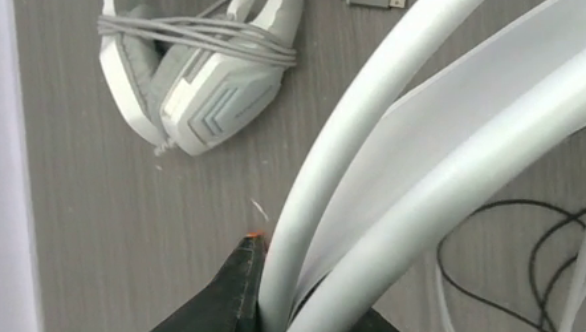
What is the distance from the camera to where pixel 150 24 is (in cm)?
41.3

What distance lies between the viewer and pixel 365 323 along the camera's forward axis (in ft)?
0.29

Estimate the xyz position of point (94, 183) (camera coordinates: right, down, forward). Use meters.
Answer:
(-0.213, 0.020, 0.613)

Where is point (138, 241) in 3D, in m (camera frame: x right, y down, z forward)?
(-0.159, 0.077, 0.586)

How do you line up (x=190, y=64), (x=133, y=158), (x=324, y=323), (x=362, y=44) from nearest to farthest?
(x=324, y=323) → (x=190, y=64) → (x=362, y=44) → (x=133, y=158)

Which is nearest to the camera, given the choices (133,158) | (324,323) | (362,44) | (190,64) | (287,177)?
(324,323)

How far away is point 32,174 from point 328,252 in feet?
2.13

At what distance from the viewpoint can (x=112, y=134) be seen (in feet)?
1.95

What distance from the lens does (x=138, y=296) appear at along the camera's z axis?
23.28 inches

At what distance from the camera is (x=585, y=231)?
37.0cm

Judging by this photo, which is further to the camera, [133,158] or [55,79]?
[55,79]

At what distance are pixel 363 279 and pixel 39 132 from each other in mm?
657

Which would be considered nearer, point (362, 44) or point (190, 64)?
point (190, 64)

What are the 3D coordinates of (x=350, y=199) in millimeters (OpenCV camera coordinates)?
(10, 6, 100)

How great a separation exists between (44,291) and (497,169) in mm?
699

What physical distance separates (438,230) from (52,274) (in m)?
0.67

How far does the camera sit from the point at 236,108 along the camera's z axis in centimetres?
43.0

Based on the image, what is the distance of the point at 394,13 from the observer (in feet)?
1.41

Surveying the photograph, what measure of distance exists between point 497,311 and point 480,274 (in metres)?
0.03

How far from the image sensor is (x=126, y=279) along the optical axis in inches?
23.52

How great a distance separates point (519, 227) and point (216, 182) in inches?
10.39

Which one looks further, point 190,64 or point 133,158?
point 133,158

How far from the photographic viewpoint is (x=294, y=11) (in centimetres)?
43.3
